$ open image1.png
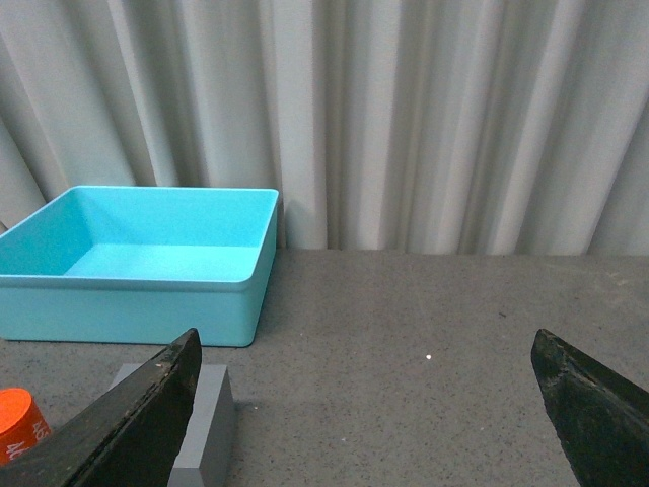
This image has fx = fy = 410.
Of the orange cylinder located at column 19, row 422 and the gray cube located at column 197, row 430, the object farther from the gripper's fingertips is the orange cylinder.
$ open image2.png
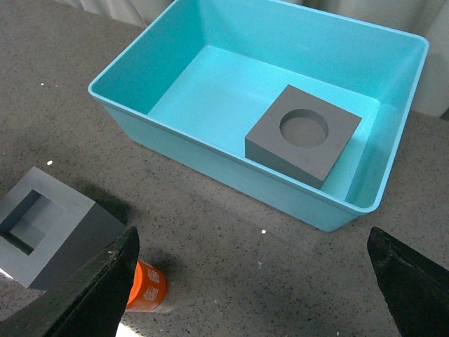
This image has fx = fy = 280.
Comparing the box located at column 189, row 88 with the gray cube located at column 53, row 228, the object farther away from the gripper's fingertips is the box.
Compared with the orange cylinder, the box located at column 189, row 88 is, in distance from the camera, farther.
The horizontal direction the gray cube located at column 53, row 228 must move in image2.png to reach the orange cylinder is right.
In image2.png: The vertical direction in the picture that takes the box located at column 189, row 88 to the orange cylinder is down.
